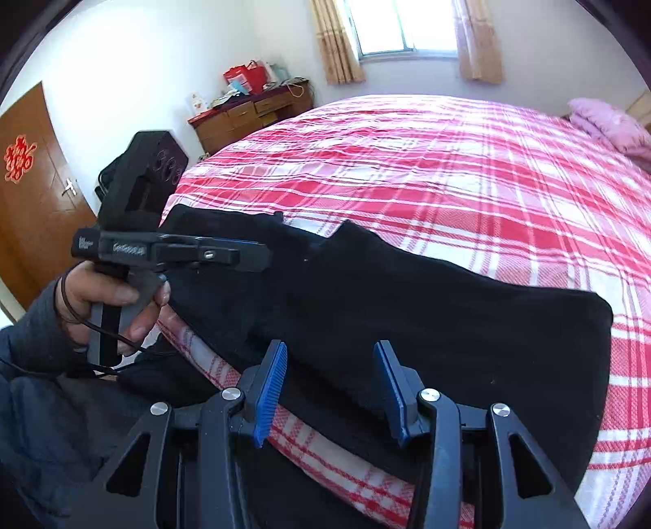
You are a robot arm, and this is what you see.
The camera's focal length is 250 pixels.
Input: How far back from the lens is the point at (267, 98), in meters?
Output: About 1.797 m from the camera.
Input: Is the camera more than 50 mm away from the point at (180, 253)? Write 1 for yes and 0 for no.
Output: 1
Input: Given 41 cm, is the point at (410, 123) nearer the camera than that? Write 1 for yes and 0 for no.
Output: 0
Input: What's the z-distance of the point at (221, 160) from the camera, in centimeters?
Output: Approximately 60.3 cm.
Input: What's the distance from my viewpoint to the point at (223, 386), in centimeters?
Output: Depth: 18.6 cm.
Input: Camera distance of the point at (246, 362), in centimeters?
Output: I'd say 17.5 cm.
